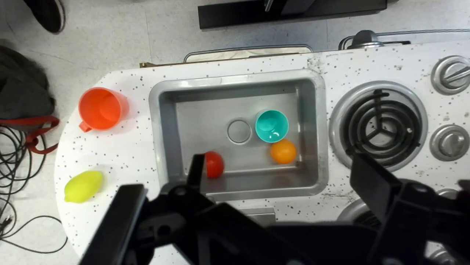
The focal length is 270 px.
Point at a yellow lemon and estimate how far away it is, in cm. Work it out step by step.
Pixel: (83, 187)
Endpoints: (84, 172), (84, 202)
Apparent span = 202 - 172 = 30 px
True span ~ 4.3 cm
Depth = focal length * true span / apparent span = 270 * 4.3 / 30 = 38.7 cm
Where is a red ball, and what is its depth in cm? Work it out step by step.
Pixel: (214, 165)
Endpoints: (213, 151), (215, 178)
Apparent span = sqrt((215 - 213)**2 + (178 - 151)**2) = 27 px
True span ~ 4.4 cm
Depth = focal length * true span / apparent span = 270 * 4.4 / 27 = 44.0 cm
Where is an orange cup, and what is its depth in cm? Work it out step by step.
Pixel: (98, 109)
Endpoints: (102, 87), (104, 130)
Apparent span = sqrt((104 - 102)**2 + (130 - 87)**2) = 43 px
True span ~ 5.8 cm
Depth = focal length * true span / apparent span = 270 * 5.8 / 43 = 36.4 cm
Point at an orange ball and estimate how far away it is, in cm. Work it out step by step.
Pixel: (284, 151)
Endpoints: (270, 151), (296, 151)
Apparent span = 296 - 270 = 26 px
True span ~ 4.1 cm
Depth = focal length * true span / apparent span = 270 * 4.1 / 26 = 42.6 cm
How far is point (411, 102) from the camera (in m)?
0.36
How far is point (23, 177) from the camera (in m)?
0.99
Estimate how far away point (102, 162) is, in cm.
40.8
